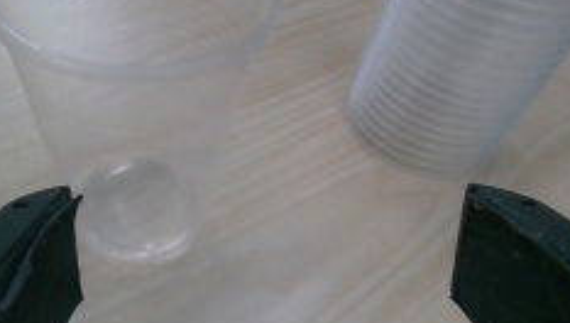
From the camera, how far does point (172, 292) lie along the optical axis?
173 millimetres

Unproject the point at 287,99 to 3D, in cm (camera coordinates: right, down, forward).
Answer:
(0.0, -2.9, 25.0)

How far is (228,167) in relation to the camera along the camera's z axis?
0.215 metres

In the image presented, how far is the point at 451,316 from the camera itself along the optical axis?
0.628 feet

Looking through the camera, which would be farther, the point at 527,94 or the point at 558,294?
the point at 527,94

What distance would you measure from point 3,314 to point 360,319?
13.8 cm

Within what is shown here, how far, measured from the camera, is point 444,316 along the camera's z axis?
19.1 cm

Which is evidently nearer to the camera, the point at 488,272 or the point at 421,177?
the point at 488,272

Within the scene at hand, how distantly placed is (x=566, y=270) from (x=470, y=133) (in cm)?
14.5

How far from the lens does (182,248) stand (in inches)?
7.31

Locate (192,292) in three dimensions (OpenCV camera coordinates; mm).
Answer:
(-31, 44, 175)

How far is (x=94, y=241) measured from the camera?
177 mm

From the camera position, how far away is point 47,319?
7.9 cm

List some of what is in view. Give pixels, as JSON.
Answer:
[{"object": "single clear cup", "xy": [125, 84]}]

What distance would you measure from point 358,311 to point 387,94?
8.6 cm

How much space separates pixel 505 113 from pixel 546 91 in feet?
0.315

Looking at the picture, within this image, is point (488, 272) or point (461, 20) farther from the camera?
point (461, 20)

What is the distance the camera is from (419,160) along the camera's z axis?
0.229 metres
